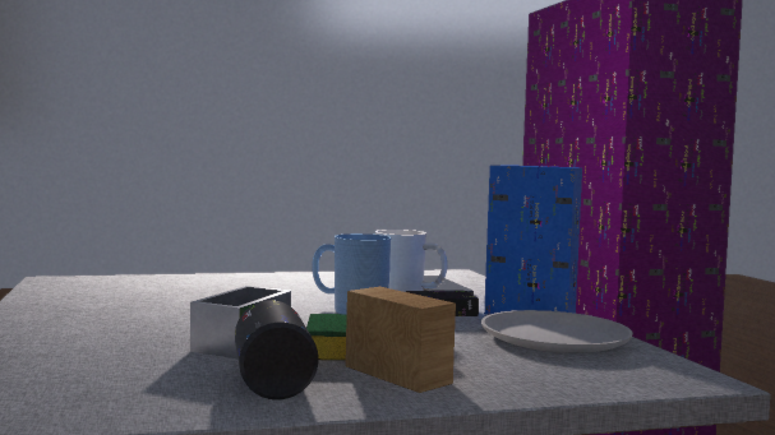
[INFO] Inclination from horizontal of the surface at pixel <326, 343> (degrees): 88
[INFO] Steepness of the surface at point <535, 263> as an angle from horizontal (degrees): 90
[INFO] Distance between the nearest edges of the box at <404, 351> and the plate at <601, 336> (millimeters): 153
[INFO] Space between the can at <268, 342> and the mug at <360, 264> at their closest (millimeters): 259
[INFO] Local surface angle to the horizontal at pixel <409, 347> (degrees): 90
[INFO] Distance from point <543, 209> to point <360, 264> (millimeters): 268
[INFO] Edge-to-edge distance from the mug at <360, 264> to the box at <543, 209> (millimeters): 140
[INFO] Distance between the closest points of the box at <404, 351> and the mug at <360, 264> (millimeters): 217
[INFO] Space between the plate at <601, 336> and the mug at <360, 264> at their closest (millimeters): 154
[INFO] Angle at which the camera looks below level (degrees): 5
